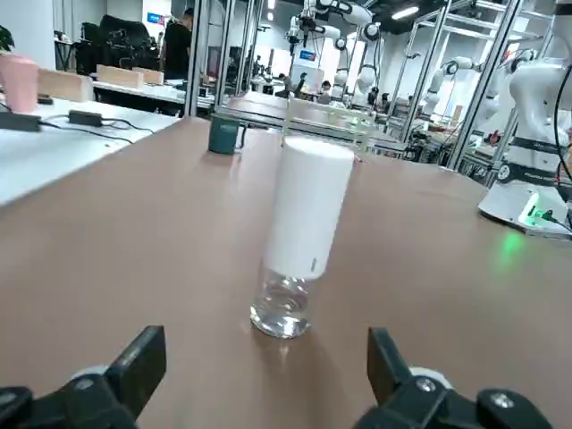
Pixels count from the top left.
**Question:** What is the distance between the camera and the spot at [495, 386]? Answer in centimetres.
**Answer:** 32.5 centimetres

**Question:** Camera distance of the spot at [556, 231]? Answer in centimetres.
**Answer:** 81.5 centimetres

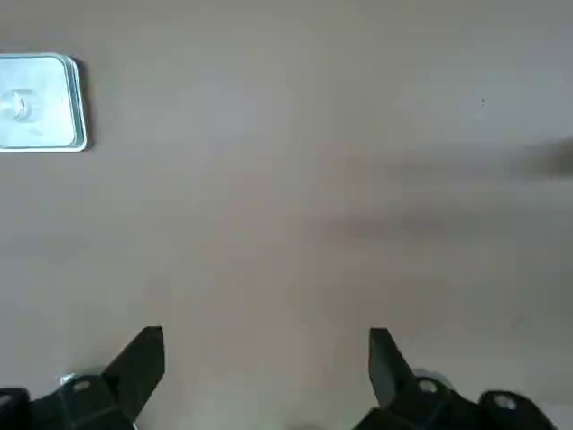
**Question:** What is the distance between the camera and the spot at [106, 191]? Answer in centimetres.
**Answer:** 61.5 centimetres

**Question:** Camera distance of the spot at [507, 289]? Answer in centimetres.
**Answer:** 62.2 centimetres

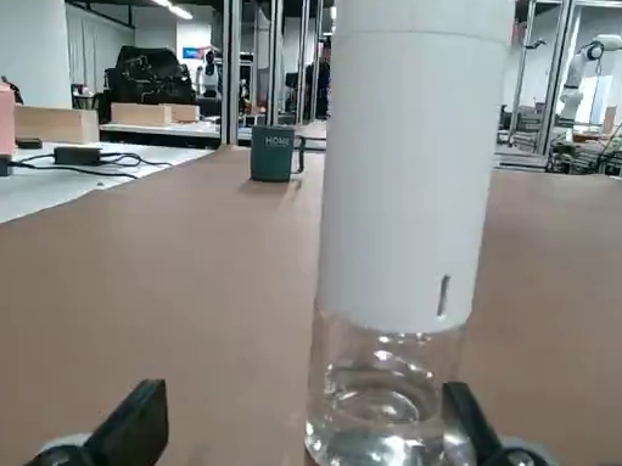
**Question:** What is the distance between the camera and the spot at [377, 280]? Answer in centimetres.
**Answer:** 15.8 centimetres

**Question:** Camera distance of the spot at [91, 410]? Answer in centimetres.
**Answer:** 22.3 centimetres

